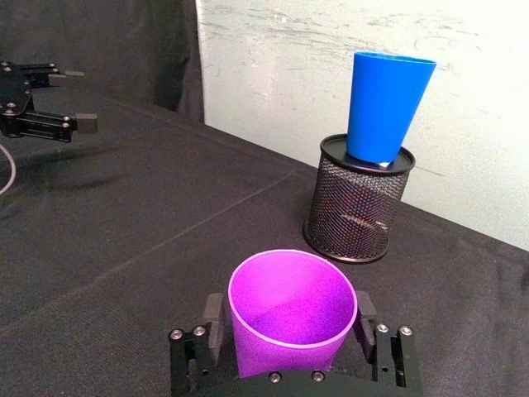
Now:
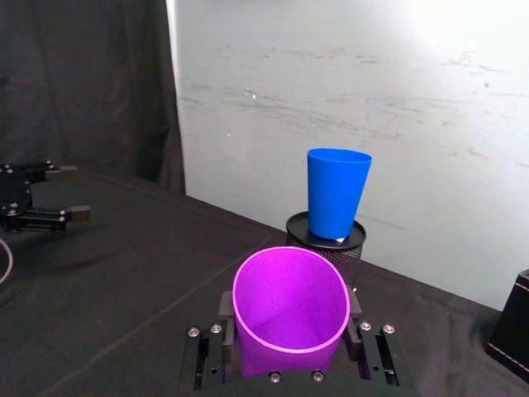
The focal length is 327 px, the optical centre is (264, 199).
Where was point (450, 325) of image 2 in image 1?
[499, 272]
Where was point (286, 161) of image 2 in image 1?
[315, 96]
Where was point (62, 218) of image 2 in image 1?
[66, 124]
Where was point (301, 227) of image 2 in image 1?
[338, 149]
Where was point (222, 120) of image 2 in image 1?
[247, 48]
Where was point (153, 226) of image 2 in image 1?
[169, 151]
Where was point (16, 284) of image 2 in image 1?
[23, 199]
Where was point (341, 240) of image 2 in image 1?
[385, 165]
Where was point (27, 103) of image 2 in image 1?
[34, 14]
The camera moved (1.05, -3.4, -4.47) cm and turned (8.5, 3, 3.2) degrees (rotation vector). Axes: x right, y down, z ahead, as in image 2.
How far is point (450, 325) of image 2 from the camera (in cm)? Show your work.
In image 1: (499, 272)
Lens distortion: small
Corrected for the turn = (499, 272) rotated by (-8.5, -3, -3.2) degrees = (488, 308)
Shift in x = 488 − 450 = 38 px
Pixels from centre = 488 − 264 = 224 px
Depth = (focal length × move right − pixels from centre × move ahead) / shift = (327 × 1.05 − 224 × (-4.47)) / 38 = (343.35 − (-1001.28)) / 38 = 1344.63 / 38 = 35.4 cm
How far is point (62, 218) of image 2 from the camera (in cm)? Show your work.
In image 1: (66, 124)
Lens distortion: small
Corrected for the turn = (66, 124) rotated by (-8.5, -3, -3.2) degrees = (44, 184)
Shift in y = 184 − 218 = -34 px
Pixels from centre = 184 − 199 = -15 px
Depth = (focal length × move down − pixels from centre × move ahead) / shift = (327 × (-3.4) − (-15) × (-4.47)) / (-34) = (-1111.8 − 67.05) / (-34) = -1178.85 / (-34) = 34.7 cm
